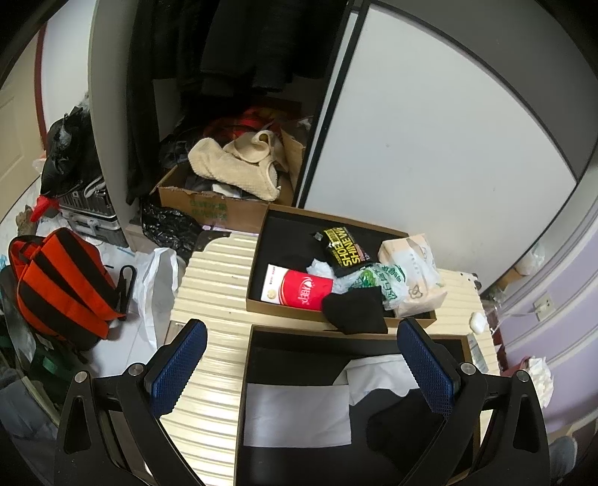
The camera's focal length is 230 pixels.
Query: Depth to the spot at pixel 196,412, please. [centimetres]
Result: The depth is 21.4 centimetres.
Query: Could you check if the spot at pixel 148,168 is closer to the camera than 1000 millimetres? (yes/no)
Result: Yes.
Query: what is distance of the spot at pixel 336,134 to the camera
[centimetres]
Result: Around 34.1 centimetres.
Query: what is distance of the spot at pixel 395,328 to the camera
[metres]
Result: It's roughly 0.345 metres from the lens.
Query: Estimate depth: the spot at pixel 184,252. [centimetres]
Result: 56.8 centimetres from the camera.
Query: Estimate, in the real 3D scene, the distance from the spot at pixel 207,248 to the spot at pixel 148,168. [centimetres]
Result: ~35.4 centimetres
